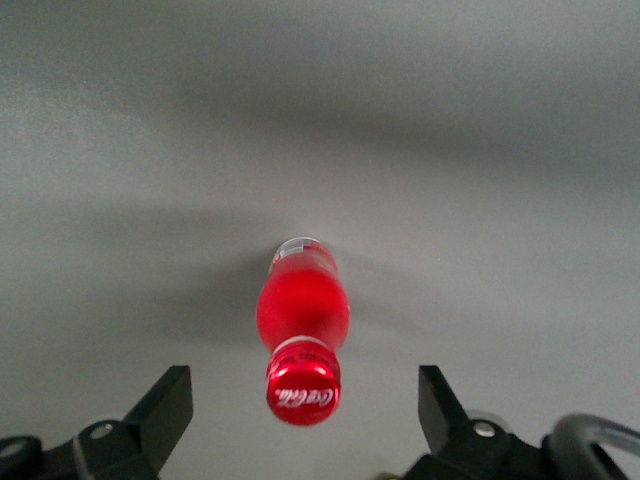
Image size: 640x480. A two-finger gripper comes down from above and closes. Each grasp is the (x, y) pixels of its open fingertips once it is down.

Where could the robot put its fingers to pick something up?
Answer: [[244, 356], [358, 351]]

